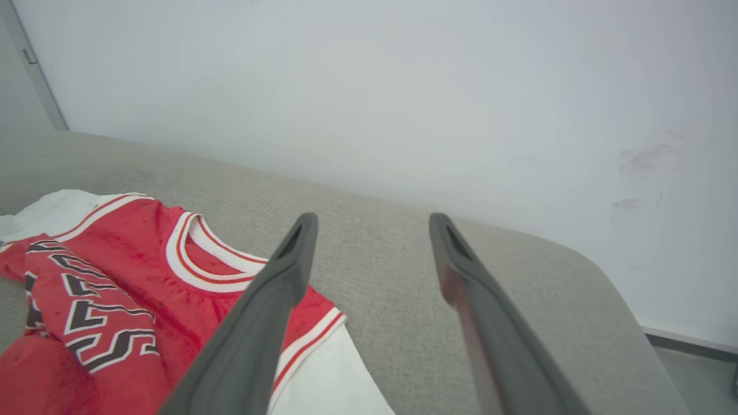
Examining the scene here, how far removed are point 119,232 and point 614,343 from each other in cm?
55.4

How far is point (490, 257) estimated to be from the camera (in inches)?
14.82

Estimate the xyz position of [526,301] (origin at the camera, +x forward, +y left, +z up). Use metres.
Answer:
(0.321, -0.183, -0.112)

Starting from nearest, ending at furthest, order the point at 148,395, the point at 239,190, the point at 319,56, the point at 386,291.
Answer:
the point at 148,395 < the point at 386,291 < the point at 239,190 < the point at 319,56

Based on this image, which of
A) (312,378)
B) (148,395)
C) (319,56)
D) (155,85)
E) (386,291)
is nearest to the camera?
(148,395)

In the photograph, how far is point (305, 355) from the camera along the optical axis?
232mm

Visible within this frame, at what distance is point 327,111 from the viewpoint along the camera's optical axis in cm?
56.9

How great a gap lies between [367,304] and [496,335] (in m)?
0.23

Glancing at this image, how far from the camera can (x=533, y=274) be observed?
14.24 inches

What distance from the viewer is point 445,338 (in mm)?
267

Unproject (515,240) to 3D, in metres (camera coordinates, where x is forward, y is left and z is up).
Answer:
(0.430, -0.228, -0.055)

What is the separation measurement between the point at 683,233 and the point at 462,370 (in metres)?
0.62

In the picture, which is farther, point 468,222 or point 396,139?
point 396,139

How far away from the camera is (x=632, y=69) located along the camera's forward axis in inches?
16.48

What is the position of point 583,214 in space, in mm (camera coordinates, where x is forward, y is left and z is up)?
(559, -436, -21)

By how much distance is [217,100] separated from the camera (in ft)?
2.02

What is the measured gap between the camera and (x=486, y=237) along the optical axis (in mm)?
417

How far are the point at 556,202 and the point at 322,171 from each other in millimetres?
494

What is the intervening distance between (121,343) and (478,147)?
1.819 feet

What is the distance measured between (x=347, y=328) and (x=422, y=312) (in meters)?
0.08

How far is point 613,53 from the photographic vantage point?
0.41m

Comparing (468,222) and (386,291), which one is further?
(468,222)

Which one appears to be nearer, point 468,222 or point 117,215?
point 117,215
